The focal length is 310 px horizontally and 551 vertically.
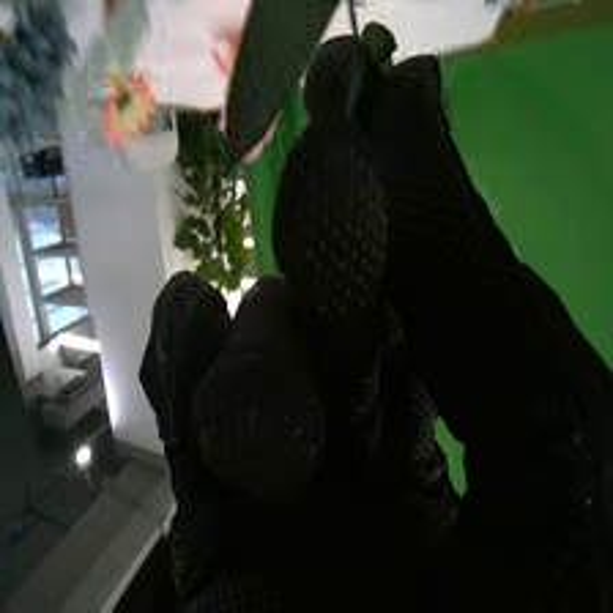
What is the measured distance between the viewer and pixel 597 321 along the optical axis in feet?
3.283

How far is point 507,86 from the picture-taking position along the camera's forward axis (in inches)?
38.51

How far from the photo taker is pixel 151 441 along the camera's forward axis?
10.990ft

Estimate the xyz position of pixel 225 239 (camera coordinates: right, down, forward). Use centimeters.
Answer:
(-84.7, -36.9, 312.7)

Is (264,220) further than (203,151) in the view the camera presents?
No

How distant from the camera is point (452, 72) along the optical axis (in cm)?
103.0

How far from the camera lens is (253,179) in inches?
57.31

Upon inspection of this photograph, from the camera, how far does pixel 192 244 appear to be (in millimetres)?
3095

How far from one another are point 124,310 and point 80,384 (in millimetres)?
1779

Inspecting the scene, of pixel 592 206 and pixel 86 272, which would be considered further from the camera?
pixel 86 272

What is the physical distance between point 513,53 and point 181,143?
2.793 metres

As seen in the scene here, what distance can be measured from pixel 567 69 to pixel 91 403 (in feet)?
16.739

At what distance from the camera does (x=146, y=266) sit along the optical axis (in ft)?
9.676

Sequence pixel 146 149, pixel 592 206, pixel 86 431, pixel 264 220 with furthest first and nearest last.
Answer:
1. pixel 86 431
2. pixel 146 149
3. pixel 264 220
4. pixel 592 206

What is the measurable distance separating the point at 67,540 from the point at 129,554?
745 mm

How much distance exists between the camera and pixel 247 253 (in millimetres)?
3127

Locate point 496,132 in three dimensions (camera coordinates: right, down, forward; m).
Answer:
(0.617, -0.318, 1.011)

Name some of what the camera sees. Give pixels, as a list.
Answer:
- large dark green leaf [275,69]
- thin green stem [354,20]
